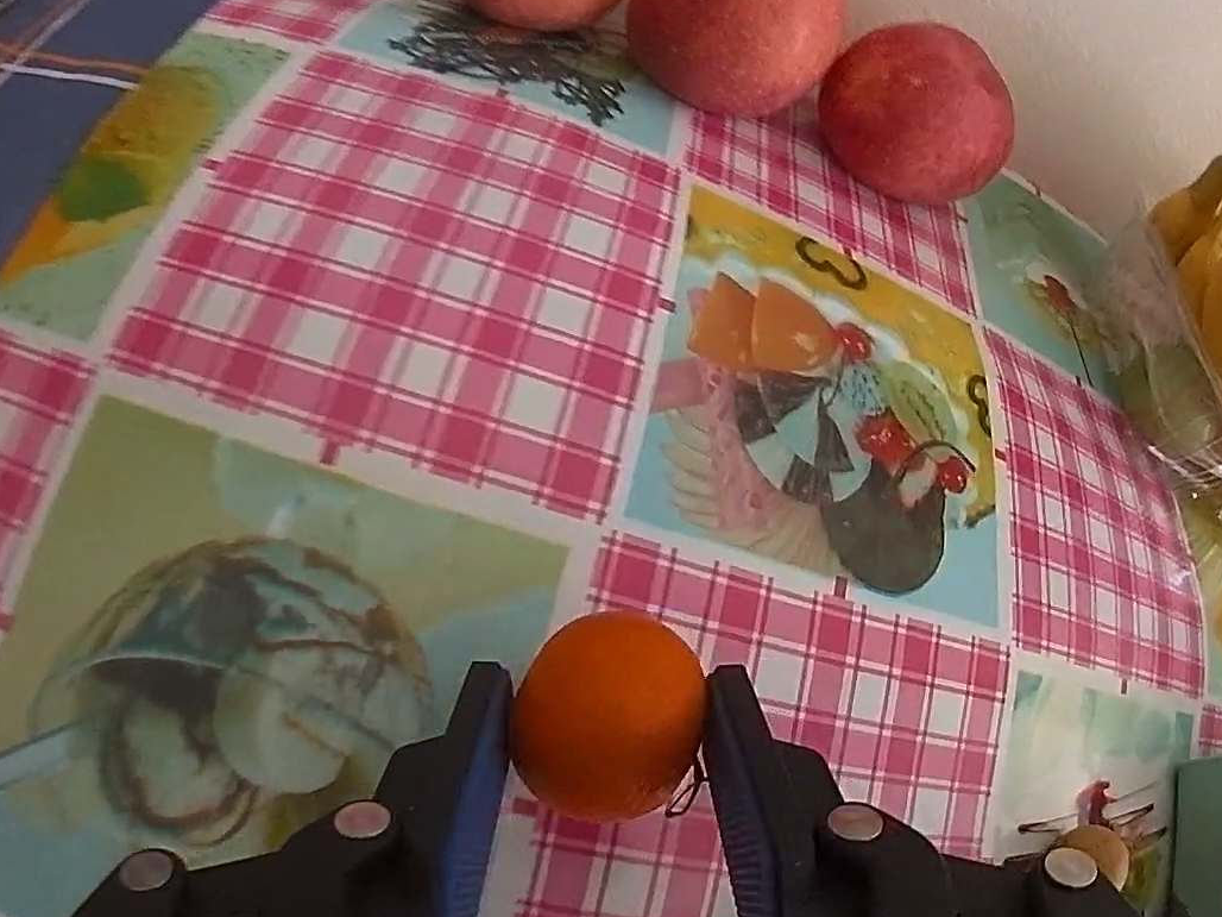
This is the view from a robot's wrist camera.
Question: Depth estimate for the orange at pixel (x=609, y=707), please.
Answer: Maybe 0.108m.

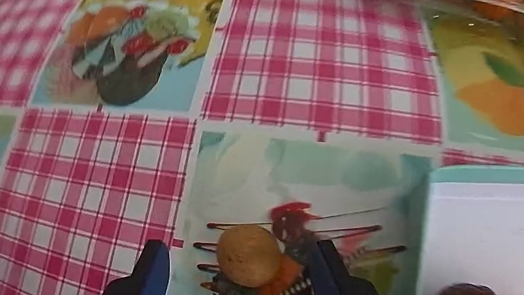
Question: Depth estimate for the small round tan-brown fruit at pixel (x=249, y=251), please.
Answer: Maybe 0.129m.

